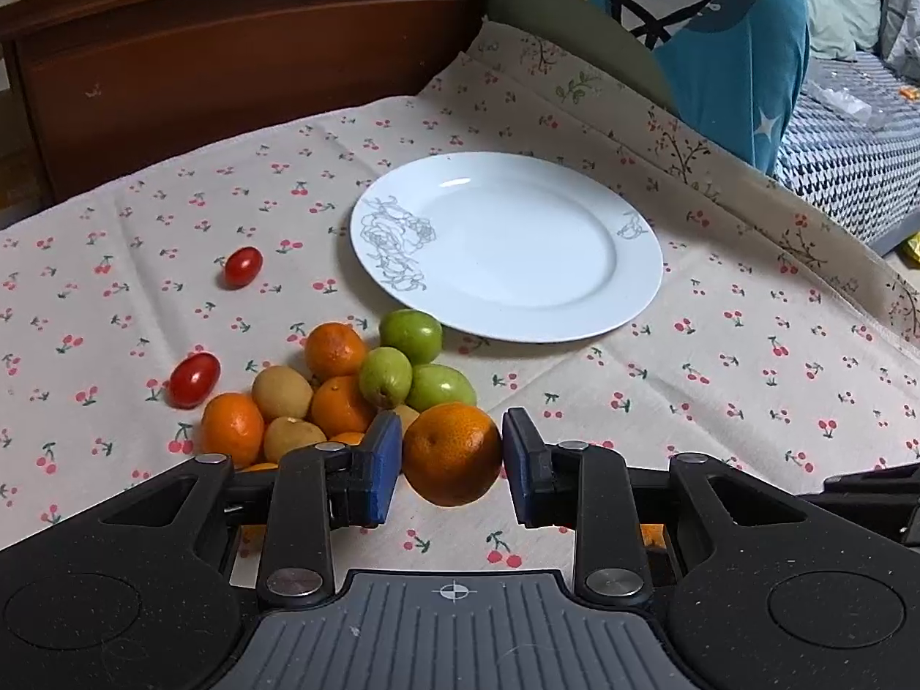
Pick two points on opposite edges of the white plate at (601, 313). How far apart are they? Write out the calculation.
Real size: about 20.5 cm
Edge pixels: (350, 221), (663, 273)
Size in pixels = sqrt((663 - 350)^2 + (273 - 221)^2) = 317 px
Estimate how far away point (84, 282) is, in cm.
29.3
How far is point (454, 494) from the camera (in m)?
0.139
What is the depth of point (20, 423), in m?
0.213
